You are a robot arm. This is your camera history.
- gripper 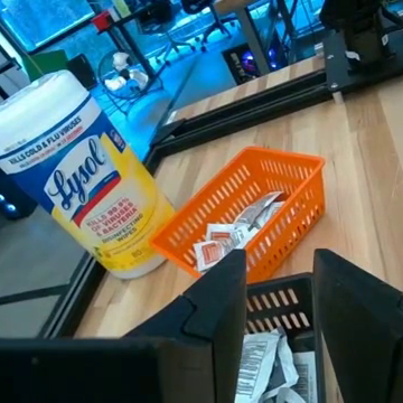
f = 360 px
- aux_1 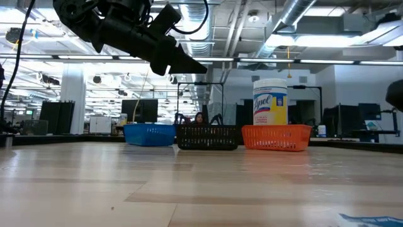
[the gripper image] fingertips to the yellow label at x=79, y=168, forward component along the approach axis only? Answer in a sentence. The along-axis distance from the fingertips to the yellow label at x=79, y=168 works out to 23.2 cm.
